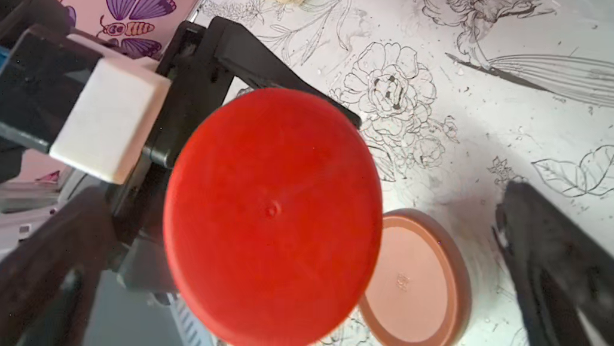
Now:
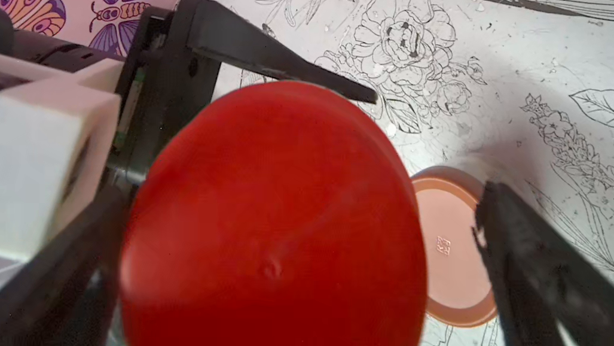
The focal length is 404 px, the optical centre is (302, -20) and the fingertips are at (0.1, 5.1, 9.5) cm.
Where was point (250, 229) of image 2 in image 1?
[262, 180]
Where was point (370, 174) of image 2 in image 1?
[351, 156]
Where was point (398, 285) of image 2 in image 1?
[361, 235]
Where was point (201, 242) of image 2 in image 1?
[227, 184]
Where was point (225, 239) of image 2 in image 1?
[244, 184]
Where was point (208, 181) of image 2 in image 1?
[235, 142]
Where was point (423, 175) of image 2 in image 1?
[393, 213]
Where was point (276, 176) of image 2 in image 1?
[283, 146]
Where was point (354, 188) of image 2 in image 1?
[338, 162]
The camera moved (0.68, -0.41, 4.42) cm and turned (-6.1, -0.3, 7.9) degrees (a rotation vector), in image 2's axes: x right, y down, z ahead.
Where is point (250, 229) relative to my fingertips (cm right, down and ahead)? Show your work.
Same point in image 1: (262, 180)
Lens distortion: small
Corrected for the turn = (262, 180) rotated by (6.1, 0.3, -7.9) degrees = (290, 132)
Parallax in y = 132 - 229 = -97 px
Pixels from centre = 132 - (-20) = 152 px
Depth = (focal length * move down - pixels from centre * move ahead) / parallax = (404 * (-0.41) - 152 * 4.42) / (-97) = (-165.64 - 671.84) / (-97) = -837.48 / (-97) = 8.6 cm
Right of the camera ≈ -1.1 cm
Down from the camera ≈ 5.0 cm
From the fingertips = (right, down, depth) - fingertips = (-1.1, 5.0, 8.6) - (0.1, 5.1, 9.5) = (-1.2, -0.1, -0.9) cm
Between the fingers? yes
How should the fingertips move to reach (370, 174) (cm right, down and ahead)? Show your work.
Same point in image 1: (351, 156)
Lens distortion: small
Corrected for the turn = (351, 156) rotated by (6.1, 0.3, -7.9) degrees = (371, 99)
Parallax in y = 99 - 174 = -75 px
Pixels from centre = 99 - (-20) = 119 px
Depth = (focal length * move down - pixels from centre * move ahead) / parallax = (404 * (-0.41) - 119 * 4.42) / (-75) = (-165.64 - 525.98) / (-75) = -691.62 / (-75) = 9.2 cm
Right of the camera ≈ 1.6 cm
Down from the camera ≈ 4.1 cm
From the fingertips = (right, down, depth) - fingertips = (1.6, 4.1, 9.2) - (0.1, 5.1, 9.5) = (1.5, -1.0, -0.3) cm
Between the fingers? yes
